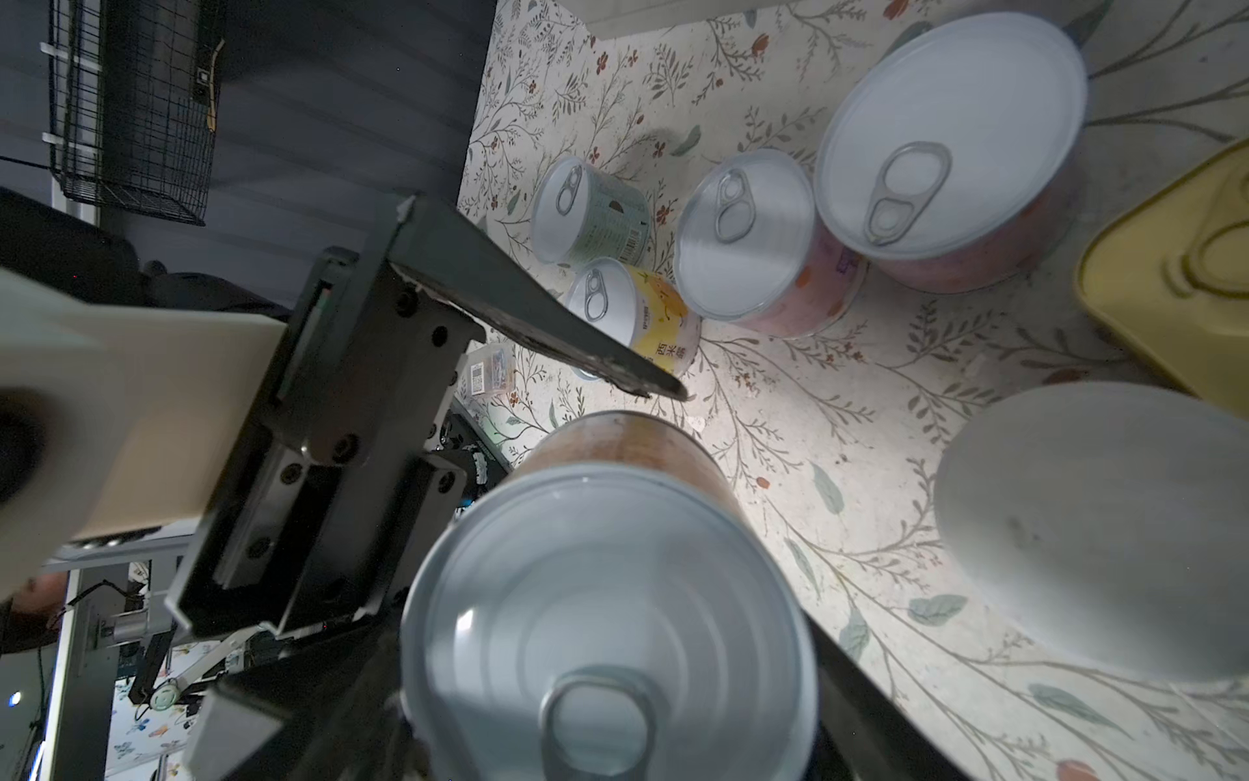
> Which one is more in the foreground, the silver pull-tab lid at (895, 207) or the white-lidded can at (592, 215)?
the silver pull-tab lid
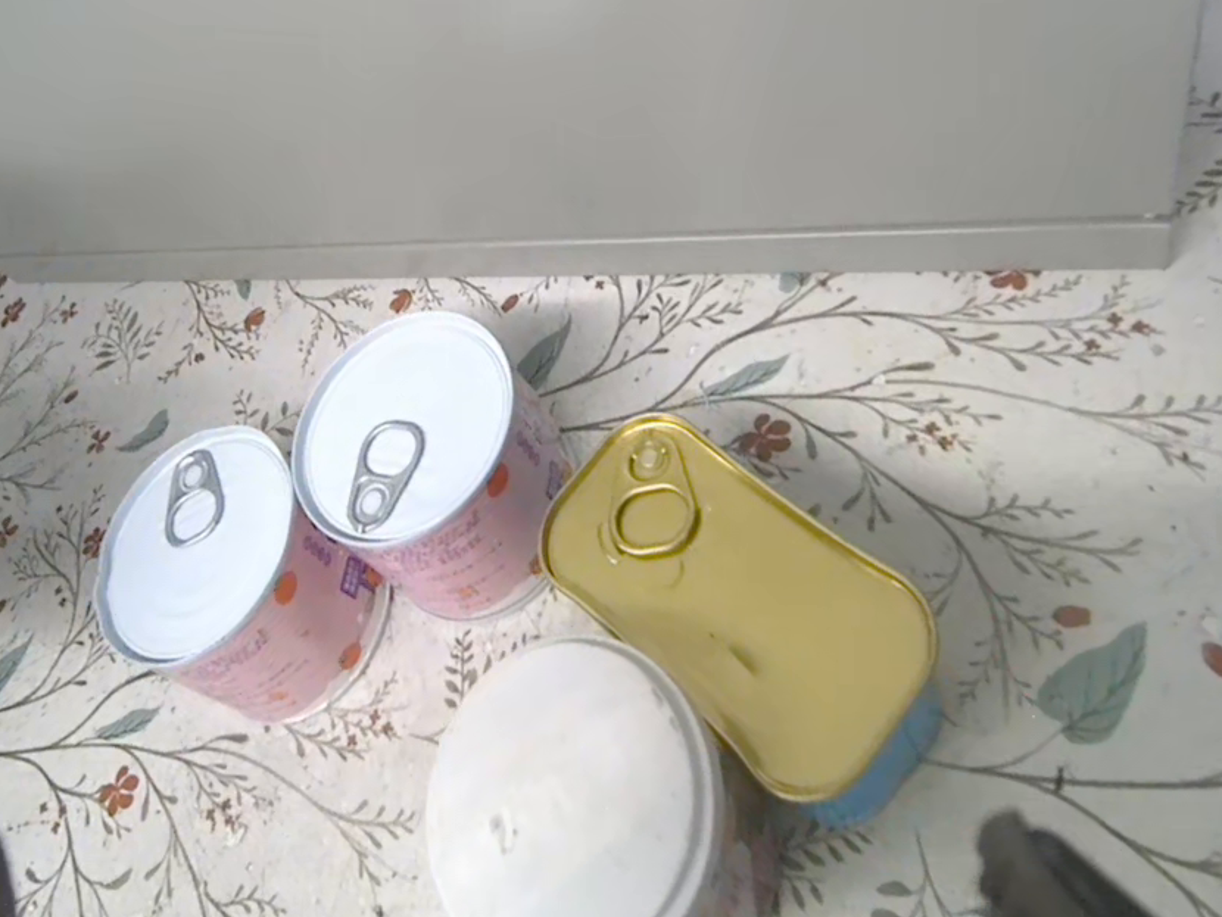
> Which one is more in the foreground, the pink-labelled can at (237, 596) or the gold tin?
the gold tin
